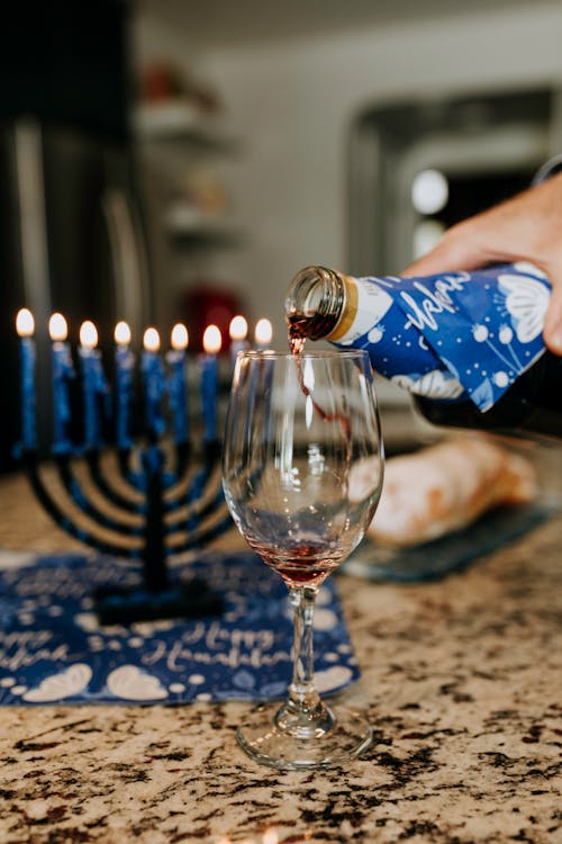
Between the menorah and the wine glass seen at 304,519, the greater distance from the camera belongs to the menorah.
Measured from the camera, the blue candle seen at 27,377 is 83.8 cm away.
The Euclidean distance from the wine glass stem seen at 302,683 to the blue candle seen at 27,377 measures 29.4 cm.
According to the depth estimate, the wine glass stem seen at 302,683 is 68.9 cm from the camera.
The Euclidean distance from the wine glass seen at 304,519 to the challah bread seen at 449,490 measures 32.5 cm.
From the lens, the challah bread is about 97.0 cm away.
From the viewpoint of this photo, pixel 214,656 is 78.6 cm away.
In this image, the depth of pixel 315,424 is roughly 65.2 cm.
